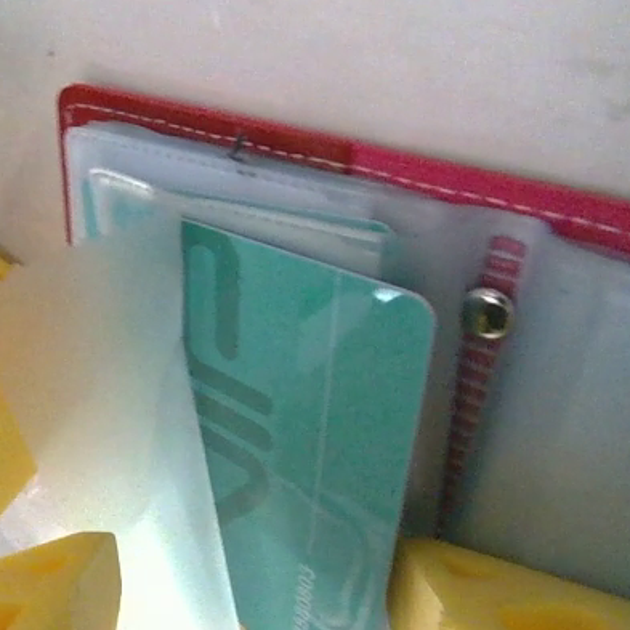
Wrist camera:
- gripper cam: up or down to line up with the teal credit card? Tell me briefly.
- The answer is up.
